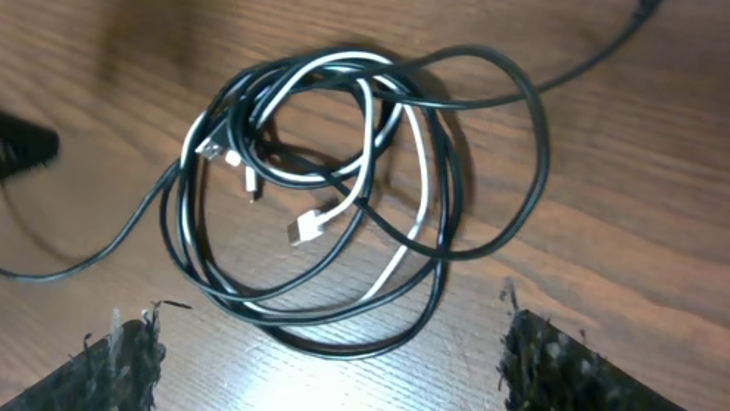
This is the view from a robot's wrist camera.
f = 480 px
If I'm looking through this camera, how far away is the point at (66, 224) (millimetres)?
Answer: Approx. 329 mm
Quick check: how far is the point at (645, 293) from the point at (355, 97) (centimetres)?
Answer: Approx. 17.6 cm
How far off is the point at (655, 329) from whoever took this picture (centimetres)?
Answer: Approx. 23.5 cm
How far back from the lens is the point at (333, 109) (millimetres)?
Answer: Approx. 282 mm
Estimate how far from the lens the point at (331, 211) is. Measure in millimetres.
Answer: Approx. 258 mm
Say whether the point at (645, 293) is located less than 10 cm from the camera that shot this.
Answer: No
